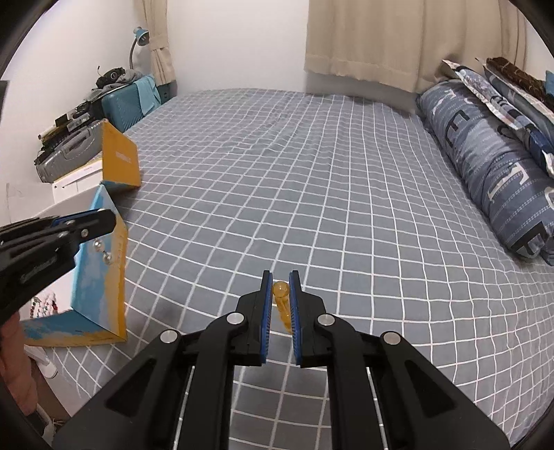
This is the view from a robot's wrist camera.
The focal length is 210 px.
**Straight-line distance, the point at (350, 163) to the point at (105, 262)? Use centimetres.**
60.6

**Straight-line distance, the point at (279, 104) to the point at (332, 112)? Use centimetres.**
24.6

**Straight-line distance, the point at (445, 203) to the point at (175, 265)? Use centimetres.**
63.0

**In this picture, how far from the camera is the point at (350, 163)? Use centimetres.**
56.4

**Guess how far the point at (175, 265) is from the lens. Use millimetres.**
302

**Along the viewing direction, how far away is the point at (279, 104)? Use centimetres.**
86.9

